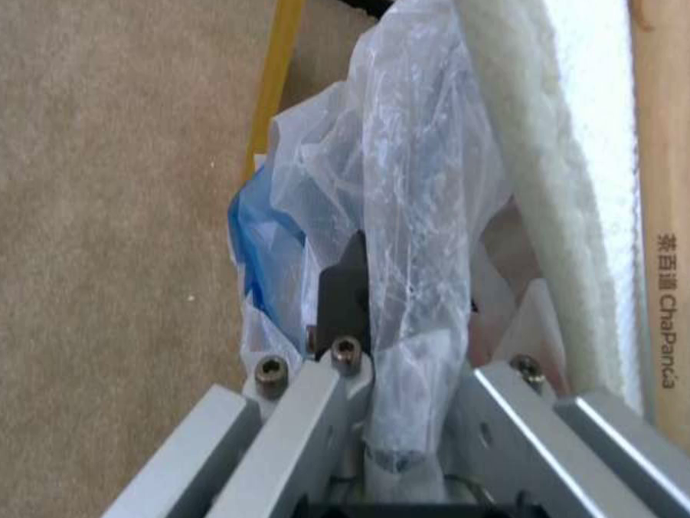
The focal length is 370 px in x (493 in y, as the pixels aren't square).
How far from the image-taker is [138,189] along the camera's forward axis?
1.905 ft

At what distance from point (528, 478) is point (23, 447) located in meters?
0.537

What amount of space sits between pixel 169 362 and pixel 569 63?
0.527m

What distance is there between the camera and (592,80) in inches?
3.37

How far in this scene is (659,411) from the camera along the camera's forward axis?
0.099 m

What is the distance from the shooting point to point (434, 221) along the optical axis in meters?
0.099

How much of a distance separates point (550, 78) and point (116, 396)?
1.741ft

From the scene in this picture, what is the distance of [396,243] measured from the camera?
9.9cm

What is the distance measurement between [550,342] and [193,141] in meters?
0.648

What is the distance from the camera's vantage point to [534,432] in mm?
72

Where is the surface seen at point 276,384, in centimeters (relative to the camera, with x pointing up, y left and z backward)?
(-2.3, 1.7, -9.1)

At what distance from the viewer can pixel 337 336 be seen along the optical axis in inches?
4.03

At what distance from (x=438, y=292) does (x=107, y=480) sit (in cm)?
48.7

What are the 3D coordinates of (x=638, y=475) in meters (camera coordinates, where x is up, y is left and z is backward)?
(-0.030, -0.054, -0.069)

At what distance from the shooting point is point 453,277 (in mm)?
97

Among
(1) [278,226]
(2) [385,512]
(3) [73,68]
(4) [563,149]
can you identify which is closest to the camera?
(2) [385,512]

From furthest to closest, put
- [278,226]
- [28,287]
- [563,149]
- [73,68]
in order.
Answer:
[73,68], [28,287], [278,226], [563,149]

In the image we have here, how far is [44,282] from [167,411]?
8.19 inches

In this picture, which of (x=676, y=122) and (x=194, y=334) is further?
(x=194, y=334)

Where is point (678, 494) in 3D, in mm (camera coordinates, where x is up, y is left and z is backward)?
(-30, -56, -63)

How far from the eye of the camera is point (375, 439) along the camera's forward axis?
89 mm

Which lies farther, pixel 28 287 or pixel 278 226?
pixel 28 287

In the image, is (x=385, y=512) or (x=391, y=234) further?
(x=391, y=234)
